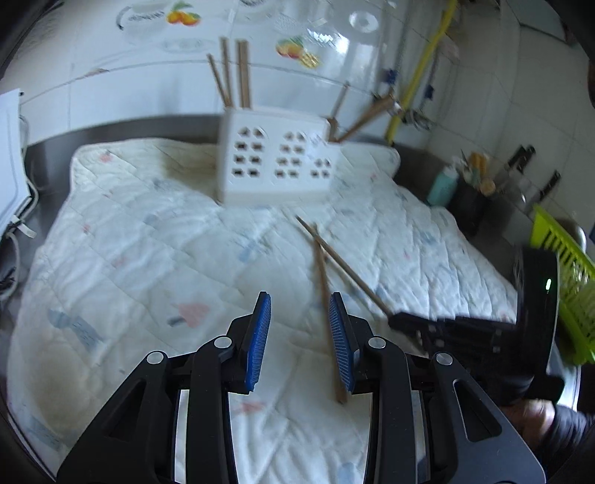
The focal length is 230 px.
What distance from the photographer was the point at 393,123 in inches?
20.84

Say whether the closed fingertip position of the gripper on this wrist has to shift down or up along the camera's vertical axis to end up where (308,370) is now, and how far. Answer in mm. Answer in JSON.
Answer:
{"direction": "down", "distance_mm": 67}

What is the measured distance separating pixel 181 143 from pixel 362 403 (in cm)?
44.8

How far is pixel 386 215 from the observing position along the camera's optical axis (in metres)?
0.414

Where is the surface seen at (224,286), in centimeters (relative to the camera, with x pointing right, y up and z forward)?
(-7.2, -4.4, 20.8)

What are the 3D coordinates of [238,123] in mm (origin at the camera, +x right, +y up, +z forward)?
(-78, 148, 257)

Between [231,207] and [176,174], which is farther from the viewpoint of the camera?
[176,174]

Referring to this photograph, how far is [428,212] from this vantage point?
0.471 metres

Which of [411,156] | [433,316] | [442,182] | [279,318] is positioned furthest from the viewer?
[411,156]

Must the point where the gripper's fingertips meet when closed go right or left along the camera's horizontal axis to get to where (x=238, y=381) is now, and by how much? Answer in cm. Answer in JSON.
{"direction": "left", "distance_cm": 1.9}

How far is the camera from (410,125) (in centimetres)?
56.1

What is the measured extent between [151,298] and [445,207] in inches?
26.86

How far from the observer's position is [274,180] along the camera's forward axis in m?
0.329

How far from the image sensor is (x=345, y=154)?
50.7 cm

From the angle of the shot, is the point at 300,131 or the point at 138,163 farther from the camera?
the point at 138,163

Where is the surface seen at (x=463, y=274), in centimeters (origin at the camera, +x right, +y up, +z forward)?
(27.3, -5.6, 31.0)

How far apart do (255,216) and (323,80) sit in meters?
0.346

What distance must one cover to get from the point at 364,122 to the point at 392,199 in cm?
22.3

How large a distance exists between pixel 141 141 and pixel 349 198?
41.4 centimetres

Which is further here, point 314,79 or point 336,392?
point 314,79

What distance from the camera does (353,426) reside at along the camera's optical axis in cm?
12.4

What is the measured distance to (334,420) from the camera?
12.8 centimetres

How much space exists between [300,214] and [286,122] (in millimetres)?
138

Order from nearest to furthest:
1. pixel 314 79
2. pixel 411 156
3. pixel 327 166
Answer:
pixel 327 166 → pixel 314 79 → pixel 411 156

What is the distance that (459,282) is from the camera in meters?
0.290

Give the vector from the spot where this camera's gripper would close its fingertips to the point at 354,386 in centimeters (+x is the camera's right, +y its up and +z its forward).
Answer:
(1.8, -1.3, -6.8)

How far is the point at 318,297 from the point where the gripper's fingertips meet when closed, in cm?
9.7
